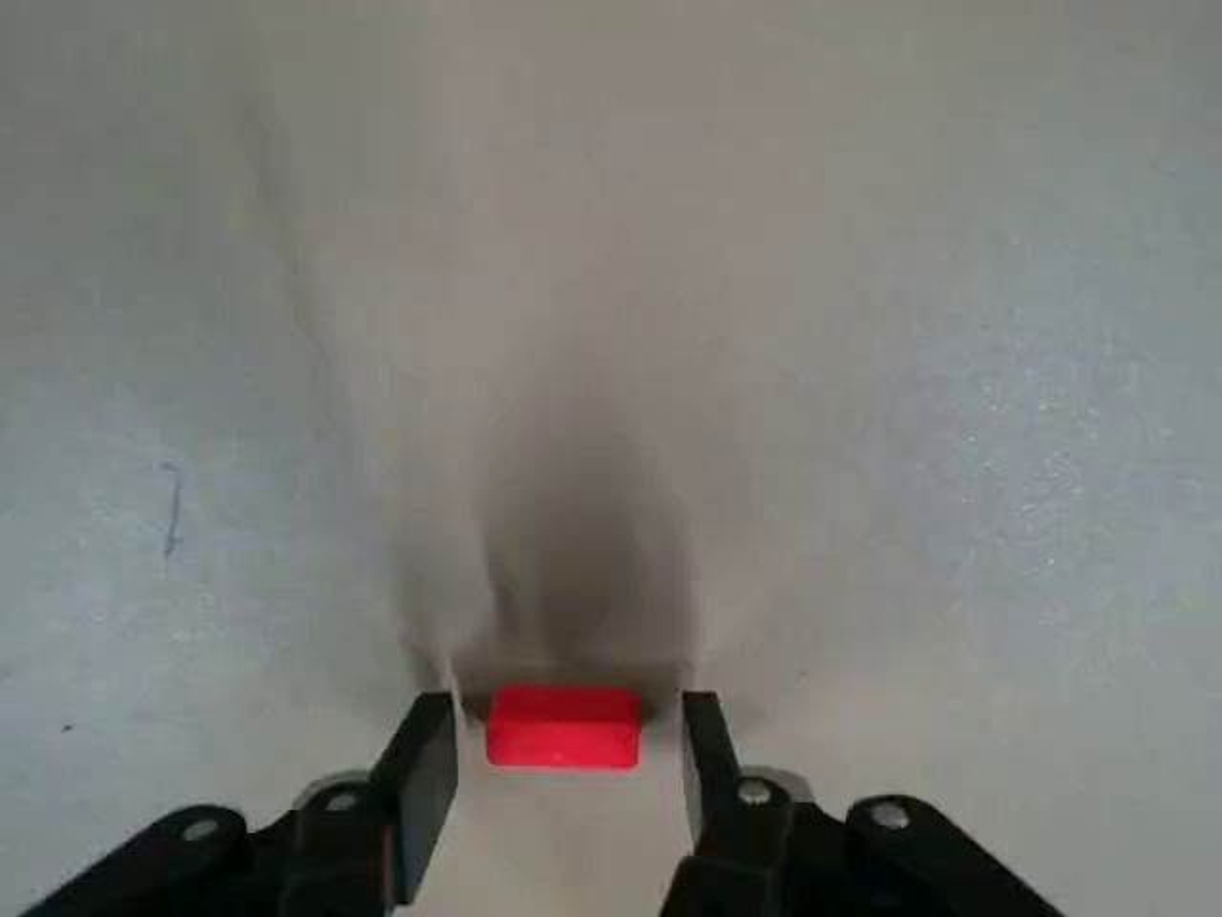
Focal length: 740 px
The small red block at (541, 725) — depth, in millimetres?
150
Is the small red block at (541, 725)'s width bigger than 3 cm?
No
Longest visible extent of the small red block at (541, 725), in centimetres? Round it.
3
